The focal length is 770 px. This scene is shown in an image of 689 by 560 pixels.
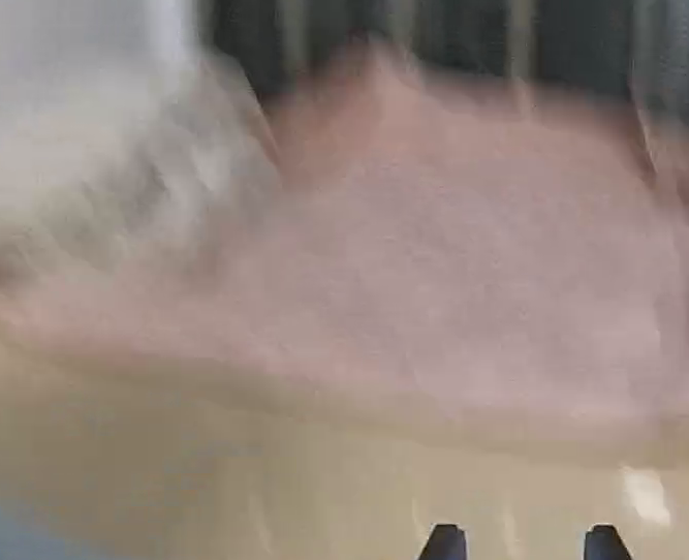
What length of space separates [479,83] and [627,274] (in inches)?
16.83

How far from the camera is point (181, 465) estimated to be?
334mm

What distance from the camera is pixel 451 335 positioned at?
0.416 metres

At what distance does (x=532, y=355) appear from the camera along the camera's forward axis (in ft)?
1.255

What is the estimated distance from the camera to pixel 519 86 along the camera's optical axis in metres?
0.824

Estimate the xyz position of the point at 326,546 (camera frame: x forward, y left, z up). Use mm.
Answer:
(275, 9, -98)

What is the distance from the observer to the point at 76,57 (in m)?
0.900

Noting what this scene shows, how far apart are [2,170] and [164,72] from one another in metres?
0.182

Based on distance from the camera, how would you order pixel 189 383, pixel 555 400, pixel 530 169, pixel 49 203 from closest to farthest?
pixel 555 400
pixel 189 383
pixel 49 203
pixel 530 169

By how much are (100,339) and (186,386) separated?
8.6 centimetres

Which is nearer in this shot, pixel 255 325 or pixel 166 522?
pixel 166 522

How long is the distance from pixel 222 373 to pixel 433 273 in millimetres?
165

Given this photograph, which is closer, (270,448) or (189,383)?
(270,448)

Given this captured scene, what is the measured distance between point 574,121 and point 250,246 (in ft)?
1.312

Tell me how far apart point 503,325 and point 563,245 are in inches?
5.52

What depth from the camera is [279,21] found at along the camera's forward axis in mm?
928

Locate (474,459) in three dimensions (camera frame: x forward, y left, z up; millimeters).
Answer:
(316, -54, -76)

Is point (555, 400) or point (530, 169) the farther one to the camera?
point (530, 169)

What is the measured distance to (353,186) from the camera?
2.372ft

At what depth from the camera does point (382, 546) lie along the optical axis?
0.891ft

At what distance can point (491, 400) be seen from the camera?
0.347 metres

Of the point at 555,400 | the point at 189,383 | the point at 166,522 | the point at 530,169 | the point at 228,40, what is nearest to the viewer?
the point at 166,522

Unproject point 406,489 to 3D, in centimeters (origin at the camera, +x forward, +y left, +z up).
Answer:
(30.2, -2.4, -8.4)
